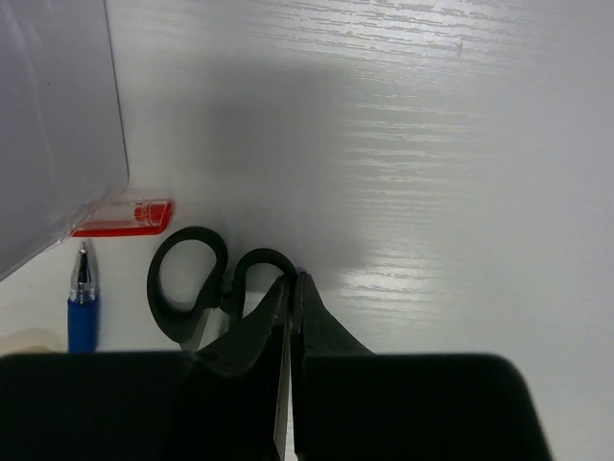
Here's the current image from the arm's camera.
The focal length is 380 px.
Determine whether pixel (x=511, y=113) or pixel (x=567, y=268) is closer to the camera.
Pixel (x=511, y=113) is in front.
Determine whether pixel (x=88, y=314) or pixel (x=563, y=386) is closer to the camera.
Pixel (x=88, y=314) is in front.
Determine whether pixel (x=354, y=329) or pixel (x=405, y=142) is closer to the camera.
Pixel (x=405, y=142) is in front.
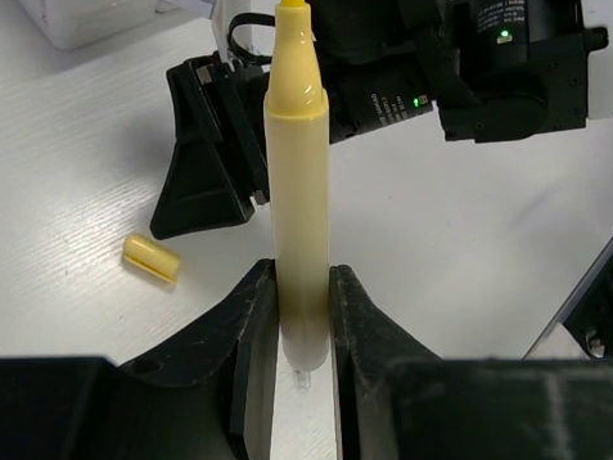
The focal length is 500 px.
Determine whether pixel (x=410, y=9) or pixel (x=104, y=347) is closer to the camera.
Pixel (x=410, y=9) is in front.
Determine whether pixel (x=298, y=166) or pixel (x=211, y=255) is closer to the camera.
Pixel (x=298, y=166) is in front.
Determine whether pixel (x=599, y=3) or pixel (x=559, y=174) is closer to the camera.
Pixel (x=599, y=3) is in front.
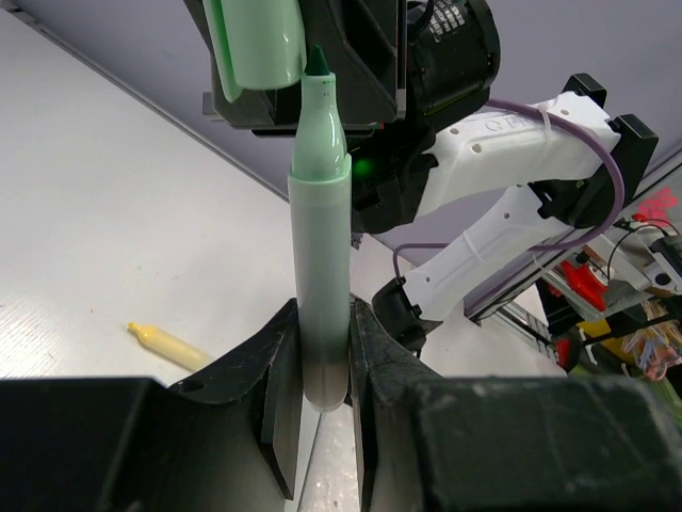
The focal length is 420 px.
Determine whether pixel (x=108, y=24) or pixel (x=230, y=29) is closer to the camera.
Pixel (x=230, y=29) is in front.
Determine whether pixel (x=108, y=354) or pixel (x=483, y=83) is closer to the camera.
Pixel (x=483, y=83) is in front.
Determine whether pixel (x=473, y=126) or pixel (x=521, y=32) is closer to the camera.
Pixel (x=473, y=126) is in front.
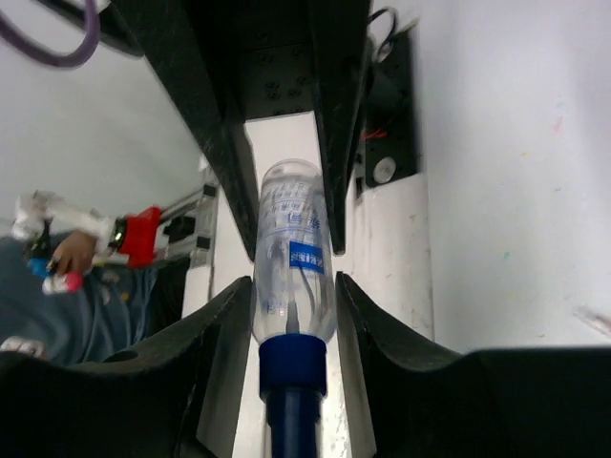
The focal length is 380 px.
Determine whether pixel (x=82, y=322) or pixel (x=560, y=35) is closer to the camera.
Pixel (x=560, y=35) is in front.
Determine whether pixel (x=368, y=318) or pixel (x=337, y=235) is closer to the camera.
Pixel (x=368, y=318) is in front.
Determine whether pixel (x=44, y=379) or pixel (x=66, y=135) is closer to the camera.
Pixel (x=44, y=379) is in front.
